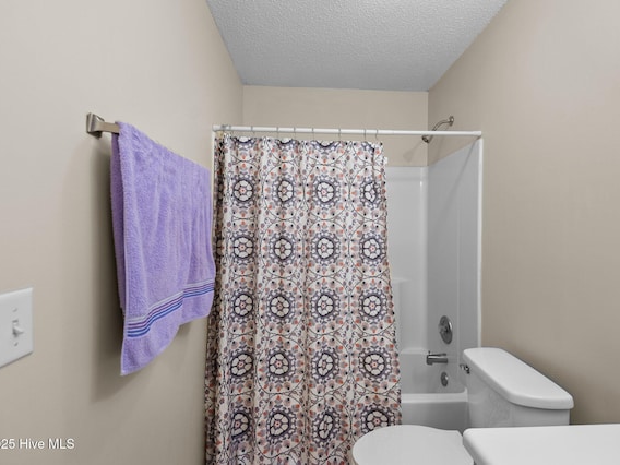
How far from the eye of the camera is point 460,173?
206cm

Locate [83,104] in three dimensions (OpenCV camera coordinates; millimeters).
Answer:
(-462, -263, 739)

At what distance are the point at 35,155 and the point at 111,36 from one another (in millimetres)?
406

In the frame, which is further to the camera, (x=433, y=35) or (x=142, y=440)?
(x=433, y=35)

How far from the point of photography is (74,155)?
2.36 feet

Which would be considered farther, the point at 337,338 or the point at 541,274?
the point at 337,338

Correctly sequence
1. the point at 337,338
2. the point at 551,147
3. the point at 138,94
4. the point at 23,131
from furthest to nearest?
the point at 337,338 > the point at 551,147 > the point at 138,94 > the point at 23,131

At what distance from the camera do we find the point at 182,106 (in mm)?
1336

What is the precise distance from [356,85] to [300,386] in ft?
6.60

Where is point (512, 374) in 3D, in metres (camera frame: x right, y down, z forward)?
(0.73, 0.51, 1.23)

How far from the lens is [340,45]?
1.96 meters

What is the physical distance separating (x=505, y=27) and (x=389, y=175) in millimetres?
1227

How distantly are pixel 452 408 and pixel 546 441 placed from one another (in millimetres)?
1203

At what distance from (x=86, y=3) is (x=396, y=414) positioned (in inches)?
76.1

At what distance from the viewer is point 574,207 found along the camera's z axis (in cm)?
116

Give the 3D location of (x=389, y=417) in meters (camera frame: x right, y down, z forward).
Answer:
(0.40, 0.93, 1.76)

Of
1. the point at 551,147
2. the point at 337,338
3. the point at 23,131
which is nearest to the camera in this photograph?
the point at 23,131

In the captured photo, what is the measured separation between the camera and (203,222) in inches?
56.2

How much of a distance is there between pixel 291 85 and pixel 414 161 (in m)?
1.06

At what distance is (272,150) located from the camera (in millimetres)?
1775

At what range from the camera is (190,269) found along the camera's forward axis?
51.7 inches

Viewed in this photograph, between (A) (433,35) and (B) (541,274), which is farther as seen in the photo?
(A) (433,35)

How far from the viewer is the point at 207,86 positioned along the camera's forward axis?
1.67 m
